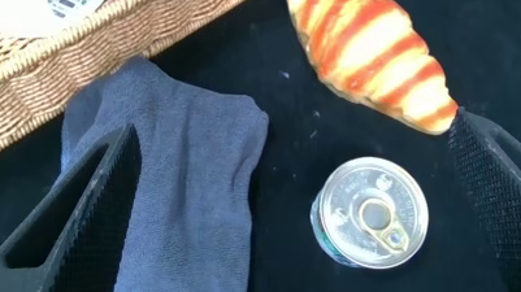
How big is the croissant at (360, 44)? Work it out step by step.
Physical size ≈ 11.9 cm
Endpoints: (292, 15), (444, 81)
Apparent size = sqrt((444 - 292)^2 + (81 - 15)^2) = 166 px
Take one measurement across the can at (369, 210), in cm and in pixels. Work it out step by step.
Physical size ≈ 6.6 cm
Endpoints: (369, 157), (369, 267)
Apparent size = 267 - 157 = 110 px
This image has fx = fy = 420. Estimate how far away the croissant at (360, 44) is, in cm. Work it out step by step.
Depth = focal length * physical size / apparent size = 420 * 11.9 / 166 = 30.1 cm
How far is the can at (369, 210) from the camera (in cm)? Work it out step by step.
Depth = focal length * physical size / apparent size = 420 * 6.6 / 110 = 25.2 cm
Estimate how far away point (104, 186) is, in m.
0.098
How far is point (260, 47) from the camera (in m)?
0.319
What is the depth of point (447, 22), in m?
0.348
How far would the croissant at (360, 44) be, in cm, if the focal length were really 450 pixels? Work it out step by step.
Depth = focal length * physical size / apparent size = 450 * 11.9 / 166 = 32.3 cm
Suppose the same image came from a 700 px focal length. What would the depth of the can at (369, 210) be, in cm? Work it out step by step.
Depth = focal length * physical size / apparent size = 700 * 6.6 / 110 = 42.0 cm
